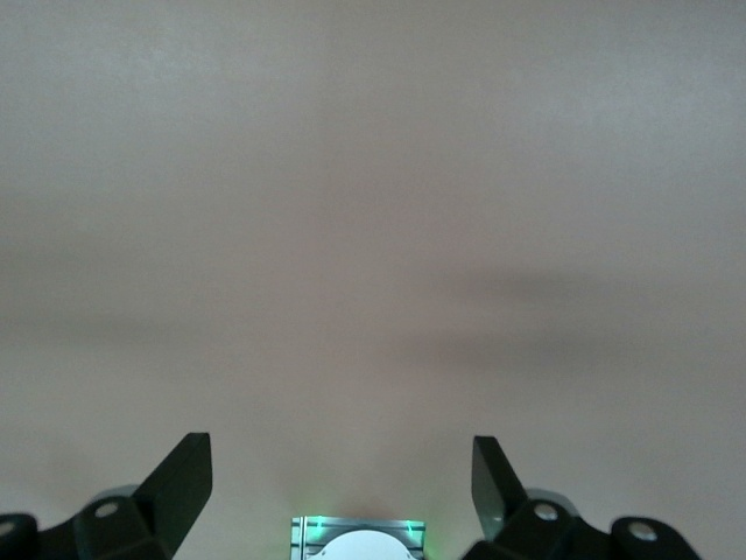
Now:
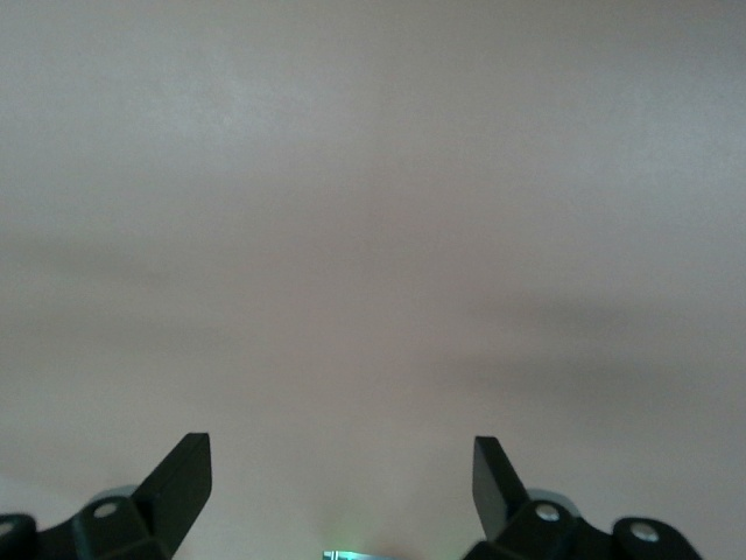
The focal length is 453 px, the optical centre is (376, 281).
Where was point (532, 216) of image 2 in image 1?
[495, 157]
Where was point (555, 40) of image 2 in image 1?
out of view
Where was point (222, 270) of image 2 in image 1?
[163, 226]
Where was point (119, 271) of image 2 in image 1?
[43, 232]
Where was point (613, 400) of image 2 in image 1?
[578, 346]
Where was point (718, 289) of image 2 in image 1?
[678, 229]
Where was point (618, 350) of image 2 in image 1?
[583, 295]
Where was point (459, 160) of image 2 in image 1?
[418, 98]
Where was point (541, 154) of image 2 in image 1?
[503, 90]
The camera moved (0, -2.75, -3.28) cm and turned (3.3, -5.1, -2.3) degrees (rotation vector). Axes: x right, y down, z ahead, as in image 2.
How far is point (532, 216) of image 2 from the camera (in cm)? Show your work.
In image 1: (495, 157)
Lens distortion: small
Without the rotation = (495, 157) rotated by (-3.3, 5.1, 2.3) degrees = (542, 187)
Parallax in y = 187 - 216 = -29 px
Pixels from centre = 187 - 281 = -94 px
Depth = (focal length * move down - pixels from centre * move ahead) / parallax = (453 * (-2.75) - (-94) * (-3.28)) / (-29) = (-1245.75 - 308.32) / (-29) = -1554.07 / (-29) = 53.6 cm
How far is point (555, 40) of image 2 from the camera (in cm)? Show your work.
In image 1: out of view, so can't triangulate
Depth ≈ 49.9 cm
